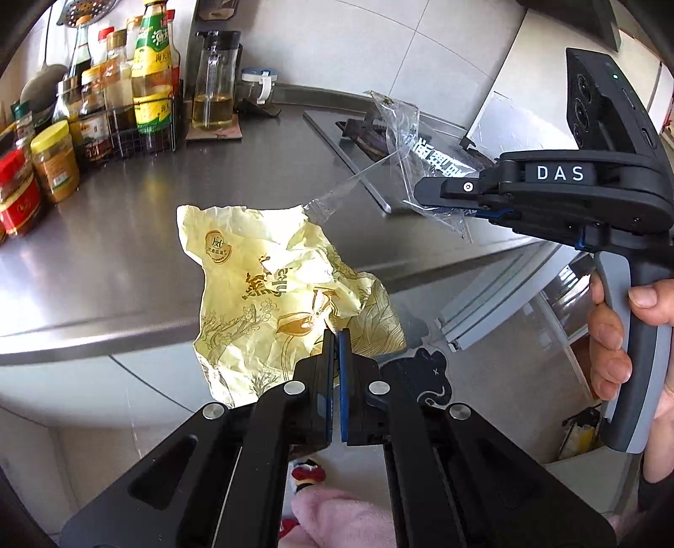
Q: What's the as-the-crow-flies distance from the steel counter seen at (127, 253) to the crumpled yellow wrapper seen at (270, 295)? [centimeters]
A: 19.2
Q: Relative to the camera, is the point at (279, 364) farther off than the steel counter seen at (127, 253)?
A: no
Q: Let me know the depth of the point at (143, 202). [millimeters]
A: 245
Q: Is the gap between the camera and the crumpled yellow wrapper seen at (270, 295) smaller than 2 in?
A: no
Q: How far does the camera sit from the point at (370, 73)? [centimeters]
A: 60.2
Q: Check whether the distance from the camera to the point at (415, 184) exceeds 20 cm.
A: no
